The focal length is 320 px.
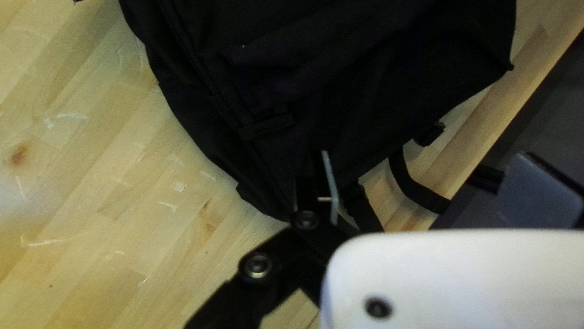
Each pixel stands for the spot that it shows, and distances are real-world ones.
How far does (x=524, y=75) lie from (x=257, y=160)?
0.419 meters

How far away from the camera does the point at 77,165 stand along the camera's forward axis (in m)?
0.297

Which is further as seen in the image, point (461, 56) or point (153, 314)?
point (153, 314)

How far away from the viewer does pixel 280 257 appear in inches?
4.14

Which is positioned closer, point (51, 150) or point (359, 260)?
point (359, 260)

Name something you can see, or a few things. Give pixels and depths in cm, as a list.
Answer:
- strap [410,183]: 40.8 cm
- backpack [319,68]: 25.6 cm

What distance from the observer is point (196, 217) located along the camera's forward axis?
1.145ft

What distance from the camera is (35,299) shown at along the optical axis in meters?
0.315

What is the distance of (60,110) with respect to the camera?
281 mm

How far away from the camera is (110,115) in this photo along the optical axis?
296 mm

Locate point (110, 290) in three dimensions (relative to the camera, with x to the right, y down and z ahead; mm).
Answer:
(-185, 139, 337)

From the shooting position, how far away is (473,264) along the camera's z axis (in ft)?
0.253

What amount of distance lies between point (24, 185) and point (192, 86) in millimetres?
177

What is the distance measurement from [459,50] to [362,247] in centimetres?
31.9

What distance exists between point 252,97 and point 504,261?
0.222 metres

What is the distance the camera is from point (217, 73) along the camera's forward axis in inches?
10.13

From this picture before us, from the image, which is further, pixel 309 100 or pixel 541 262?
pixel 309 100

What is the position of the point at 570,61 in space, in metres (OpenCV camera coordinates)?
(0.514, -0.178, 0.575)
